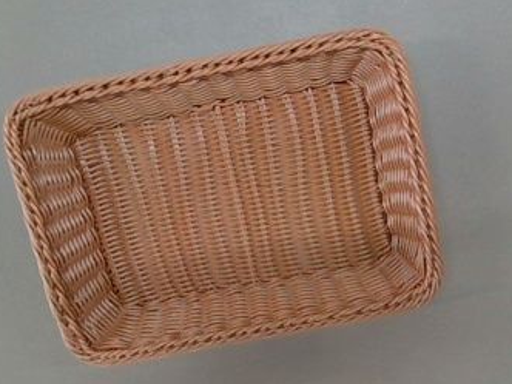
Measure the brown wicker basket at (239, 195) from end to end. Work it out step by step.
Actual size ≈ 34.0 cm
Opposite edges: (31, 237), (425, 161)
Size in the image = √((425 − 31)² + (237 − 161)²) = 401 px
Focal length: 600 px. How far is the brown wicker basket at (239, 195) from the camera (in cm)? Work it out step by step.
Depth = focal length × actual size / size in the image = 600 × 34.0 / 401 = 50.9 cm
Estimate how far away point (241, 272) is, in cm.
57.5
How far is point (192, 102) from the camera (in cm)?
53.3
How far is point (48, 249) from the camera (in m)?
0.510
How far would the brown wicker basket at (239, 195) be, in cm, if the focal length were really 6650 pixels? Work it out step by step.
Depth = focal length × actual size / size in the image = 6650 × 34.0 / 401 = 563.8 cm
